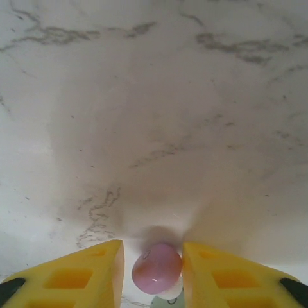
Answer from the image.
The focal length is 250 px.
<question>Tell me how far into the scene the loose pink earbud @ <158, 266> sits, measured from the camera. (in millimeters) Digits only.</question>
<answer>87</answer>
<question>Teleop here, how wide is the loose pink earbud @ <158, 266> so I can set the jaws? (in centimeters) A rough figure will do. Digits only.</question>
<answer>2</answer>
